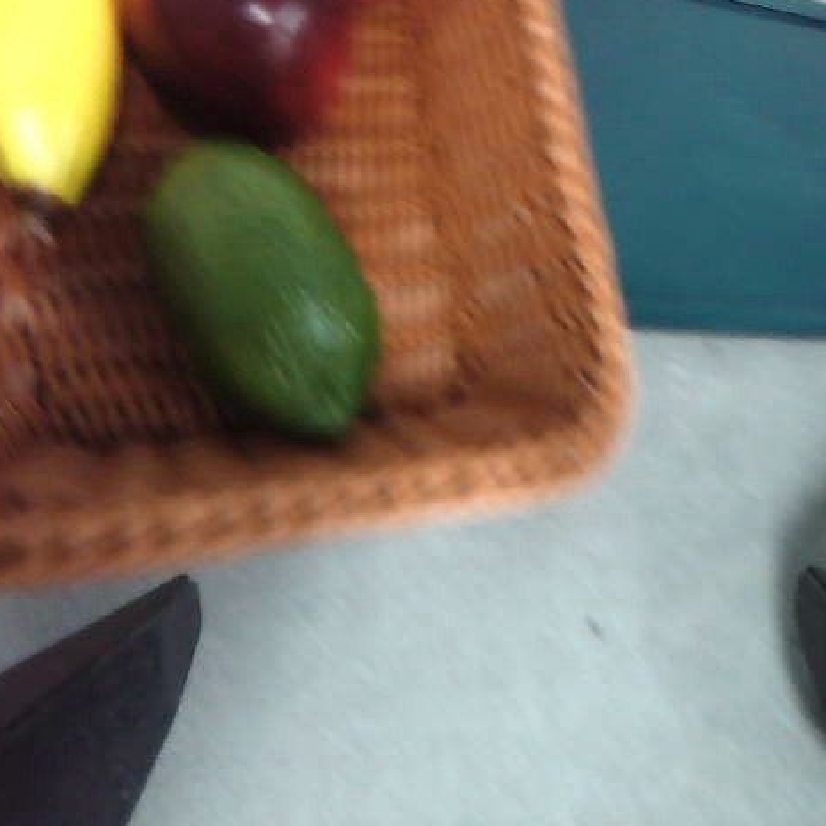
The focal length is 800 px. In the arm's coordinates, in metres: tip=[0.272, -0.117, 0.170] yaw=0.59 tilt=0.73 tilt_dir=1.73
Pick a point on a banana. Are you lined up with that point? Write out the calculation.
Banana: pixel (45, 39)
Spot straight below the gripper: (341, 620)
Gap right in the picture: about -0.097 m
Gap up in the picture: about 0.148 m
Picture right, in the arm's axes = (cos(yaw), sin(yaw)) = (cos(0.59), sin(0.59)) = (0.831, 0.556)
Picture up, in the arm's axes = (-sin(yaw), cos(yaw)) = (-0.556, 0.831)
Move = gap right * picture right + gap up * picture up = -0.097 * (0.831, 0.556) + 0.148 * (-0.556, 0.831) = (-0.163, 0.069) m
New position = tip + move = (0.272, -0.117) + (-0.163, 0.069) = (0.109, -0.048) m
Distance to move = sqrt((-0.163)^2 + 0.069^2) = 0.177 m
Lined up (within 0.02 m)? 0.177 >= 0.02, so no
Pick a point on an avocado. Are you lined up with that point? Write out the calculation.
Avocado: pixel (258, 274)
Spot straight below the gripper: (341, 620)
Gap right in the picture: about -0.037 m
Gap up in the picture: about 0.086 m
Picture right, in the arm's axes = (cos(yaw), sin(yaw)) = (cos(0.59), sin(0.59)) = (0.831, 0.556)
Picture up, in the arm's axes = (-sin(yaw), cos(yaw)) = (-0.556, 0.831)
Move = gap right * picture right + gap up * picture up = -0.037 * (0.831, 0.556) + 0.086 * (-0.556, 0.831) = (-0.079, 0.051) m
New position = tip + move = (0.272, -0.117) + (-0.079, 0.051) = (0.193, -0.066) m
Distance to move = sqrt((-0.079)^2 + 0.051^2) = 0.094 m
Lined up (within 0.02 m)? 0.094 >= 0.02, so no
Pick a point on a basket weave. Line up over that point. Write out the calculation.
Basket weave: pixel (80, 452)
Spot straight below the gripper: (341, 620)
Gap right in the picture: about -0.079 m
Gap up in the picture: about 0.046 m
Picture right, in the arm's axes = (cos(yaw), sin(yaw)) = (cos(0.59), sin(0.59)) = (0.831, 0.556)
Picture up, in the arm's axes = (-sin(yaw), cos(yaw)) = (-0.556, 0.831)
Move = gap right * picture right + gap up * picture up = -0.079 * (0.831, 0.556) + 0.046 * (-0.556, 0.831) = (-0.091, -0.006) m
New position = tip + move = (0.272, -0.117) + (-0.091, -0.006) = (0.181, -0.123) m
Distance to move = sqrt((-0.091)^2 + (-0.006)^2) = 0.091 m
Lined up already (within 0.02 m)? 0.091 >= 0.02, so no
